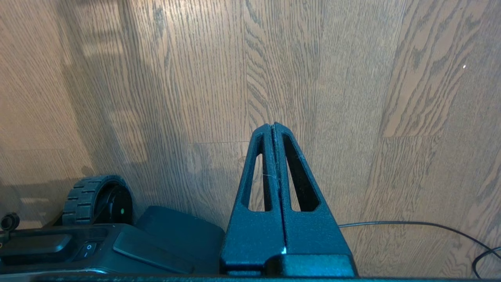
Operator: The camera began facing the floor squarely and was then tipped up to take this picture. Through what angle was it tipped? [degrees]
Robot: 27 degrees
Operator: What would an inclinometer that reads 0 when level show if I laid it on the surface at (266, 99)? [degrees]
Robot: 0 degrees
